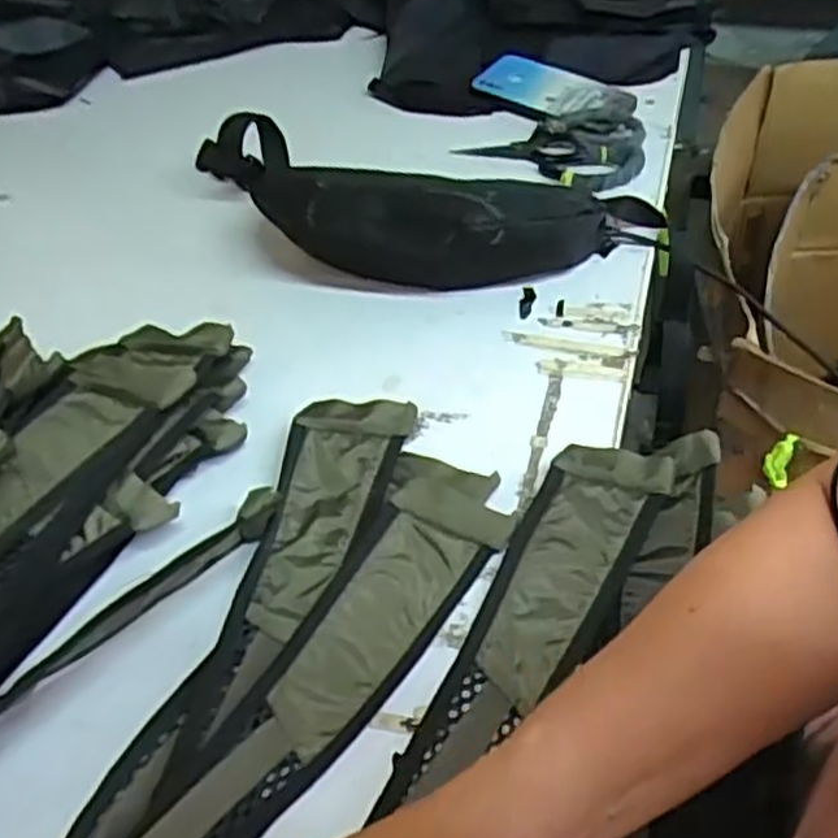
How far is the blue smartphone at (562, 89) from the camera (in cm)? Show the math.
Opposite edges: (486, 67), (632, 113)
Real size parallel to the image plane: about 15.9 cm
Size in pixels = sqrt((632 - 486)^2 + (113 - 67)^2) = 153 px
Focal length: about 870 px
Depth = focal length * real size / size in pixels = 870 * 15.9 / 153 = 90.4 cm
